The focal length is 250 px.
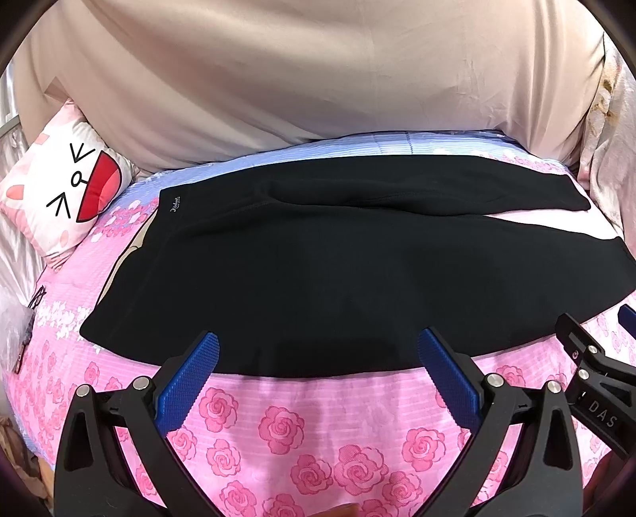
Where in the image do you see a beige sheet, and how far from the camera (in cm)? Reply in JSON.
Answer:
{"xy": [318, 71], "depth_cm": 30.3}

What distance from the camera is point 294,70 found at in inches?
11.81

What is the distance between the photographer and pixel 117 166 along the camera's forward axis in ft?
1.469

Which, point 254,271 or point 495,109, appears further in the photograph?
point 495,109

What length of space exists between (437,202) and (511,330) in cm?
17.9

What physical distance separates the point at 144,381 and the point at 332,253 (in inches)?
8.27

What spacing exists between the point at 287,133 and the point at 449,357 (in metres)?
0.480

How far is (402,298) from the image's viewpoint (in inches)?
8.16

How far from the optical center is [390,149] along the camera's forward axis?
1.407 feet

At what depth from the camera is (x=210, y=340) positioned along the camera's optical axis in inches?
4.05

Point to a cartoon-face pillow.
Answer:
(59, 191)

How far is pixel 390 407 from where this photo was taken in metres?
0.150

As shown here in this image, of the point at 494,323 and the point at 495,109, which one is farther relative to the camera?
the point at 495,109

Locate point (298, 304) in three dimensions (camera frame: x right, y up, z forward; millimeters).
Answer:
(-16, -41, 217)

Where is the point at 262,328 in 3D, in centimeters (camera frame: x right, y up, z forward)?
(-4.7, -6.1, 20.5)

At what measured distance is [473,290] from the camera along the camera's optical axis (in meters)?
0.201

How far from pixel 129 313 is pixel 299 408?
0.752ft

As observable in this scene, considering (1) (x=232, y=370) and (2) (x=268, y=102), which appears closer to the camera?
(1) (x=232, y=370)

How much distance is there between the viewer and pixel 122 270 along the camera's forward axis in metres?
0.279
